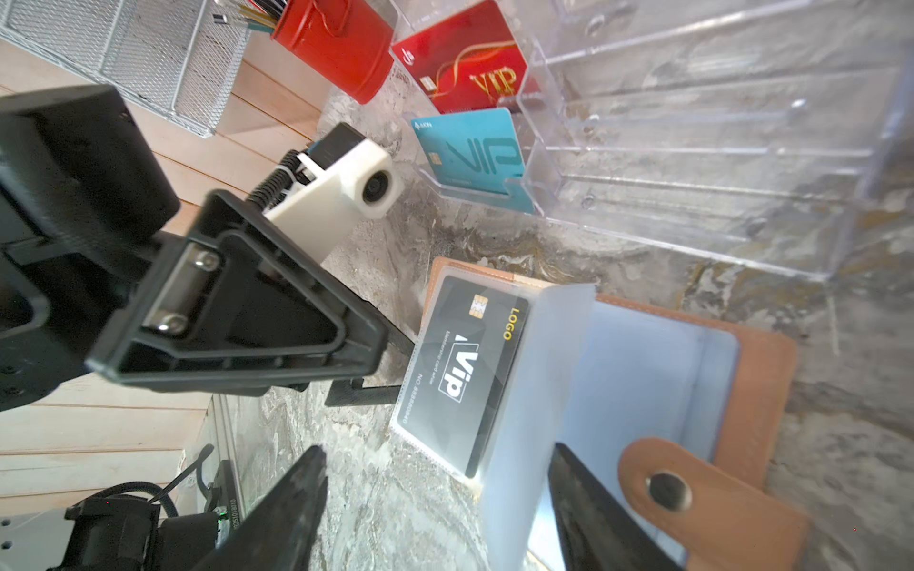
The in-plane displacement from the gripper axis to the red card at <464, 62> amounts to 1.2cm to the right and 10.9cm up.
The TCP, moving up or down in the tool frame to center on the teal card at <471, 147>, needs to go 7.1cm up.
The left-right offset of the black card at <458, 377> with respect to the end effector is 0.8cm to the right.
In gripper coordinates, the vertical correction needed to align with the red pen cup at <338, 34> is 15.9cm up.
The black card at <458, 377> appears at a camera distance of 14.9cm.
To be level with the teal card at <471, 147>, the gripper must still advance 12.9cm.
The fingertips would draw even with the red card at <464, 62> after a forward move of 13.0cm.
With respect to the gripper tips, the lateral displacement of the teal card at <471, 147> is 1.7cm to the right.
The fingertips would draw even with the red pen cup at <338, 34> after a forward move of 36.9cm.
